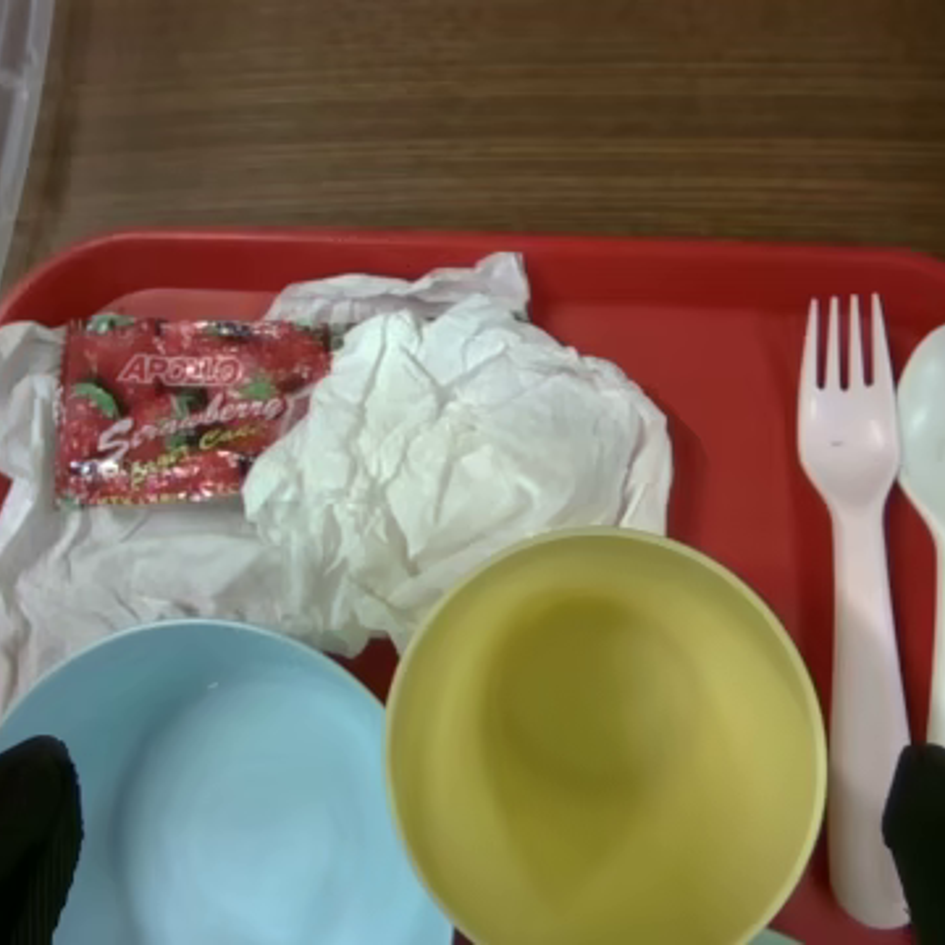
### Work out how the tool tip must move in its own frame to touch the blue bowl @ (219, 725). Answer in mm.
The TCP reaches the blue bowl @ (219, 725) after a tool-frame translation of 73 millimetres to the left, 90 millimetres down and 112 millimetres forward.

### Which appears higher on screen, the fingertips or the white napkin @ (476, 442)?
In the photo, the white napkin @ (476, 442) appears higher than the fingertips.

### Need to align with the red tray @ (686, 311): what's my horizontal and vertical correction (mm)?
Slide 56 millimetres to the right and 12 millimetres up.

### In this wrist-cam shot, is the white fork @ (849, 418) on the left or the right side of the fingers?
Should be right.

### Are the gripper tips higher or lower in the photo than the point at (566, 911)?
In the photo, the gripper tips appear higher than the point at (566, 911).

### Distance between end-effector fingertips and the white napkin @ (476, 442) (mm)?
Around 136 millimetres to the white napkin @ (476, 442).

